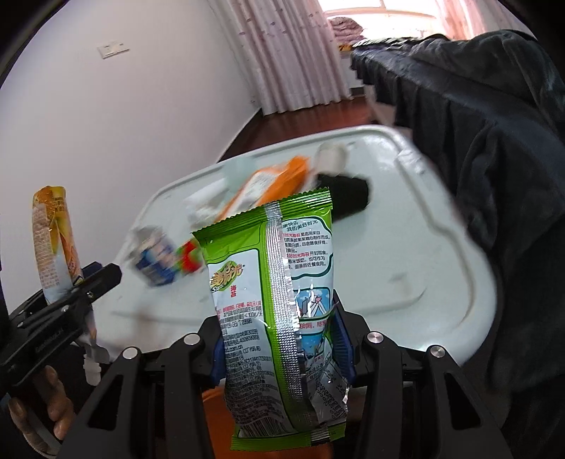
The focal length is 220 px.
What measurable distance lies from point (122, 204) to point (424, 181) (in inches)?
35.50

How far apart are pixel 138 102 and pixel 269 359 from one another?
1082 mm

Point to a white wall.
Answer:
[106, 124]

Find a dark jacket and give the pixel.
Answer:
(494,141)

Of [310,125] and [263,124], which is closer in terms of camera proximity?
[310,125]

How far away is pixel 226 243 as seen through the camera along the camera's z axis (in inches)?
3.96

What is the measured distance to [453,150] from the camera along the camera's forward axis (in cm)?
22.0

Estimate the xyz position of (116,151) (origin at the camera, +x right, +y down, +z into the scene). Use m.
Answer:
(-0.645, -0.357, 0.590)

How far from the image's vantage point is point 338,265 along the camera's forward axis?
22.6 centimetres

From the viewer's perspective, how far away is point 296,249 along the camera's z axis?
0.093 meters

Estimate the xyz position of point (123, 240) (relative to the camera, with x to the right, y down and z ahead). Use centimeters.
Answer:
(-60.3, -1.4, 64.7)

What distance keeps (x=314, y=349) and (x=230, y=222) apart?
70 mm

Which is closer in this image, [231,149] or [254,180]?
[254,180]

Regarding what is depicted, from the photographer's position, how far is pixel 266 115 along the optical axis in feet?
6.074

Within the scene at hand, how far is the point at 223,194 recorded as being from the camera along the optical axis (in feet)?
1.243

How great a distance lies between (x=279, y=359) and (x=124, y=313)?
0.354 m

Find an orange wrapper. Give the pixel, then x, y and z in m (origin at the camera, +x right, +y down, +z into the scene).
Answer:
[272,184], at (-0.014, -0.066, 0.230)

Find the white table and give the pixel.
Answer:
(406,247)

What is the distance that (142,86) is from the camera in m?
0.628

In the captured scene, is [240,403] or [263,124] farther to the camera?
[263,124]

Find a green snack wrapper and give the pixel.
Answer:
[279, 300]

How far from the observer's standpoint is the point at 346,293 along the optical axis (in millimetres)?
202
